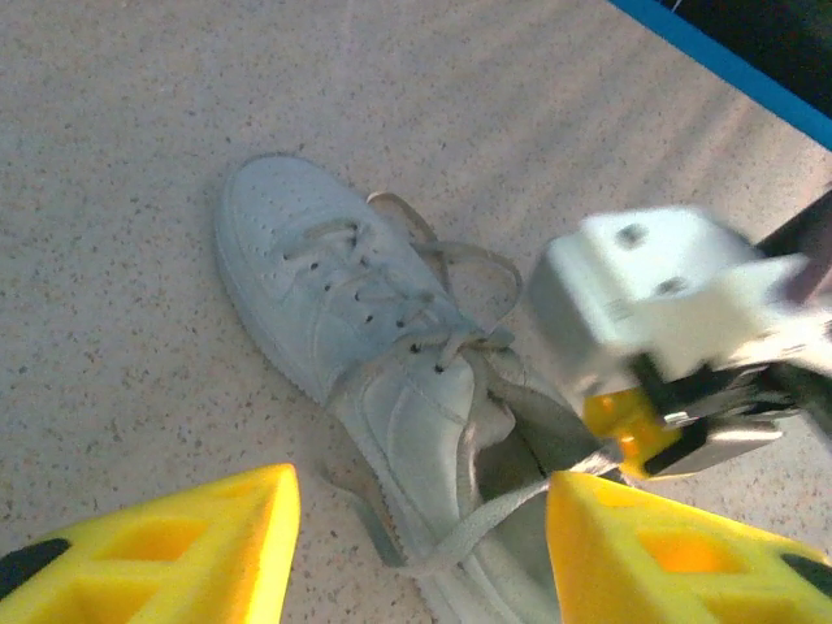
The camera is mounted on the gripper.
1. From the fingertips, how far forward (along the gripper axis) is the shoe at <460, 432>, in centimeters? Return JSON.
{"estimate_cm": 6.1}
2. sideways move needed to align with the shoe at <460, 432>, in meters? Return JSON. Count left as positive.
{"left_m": -0.012}
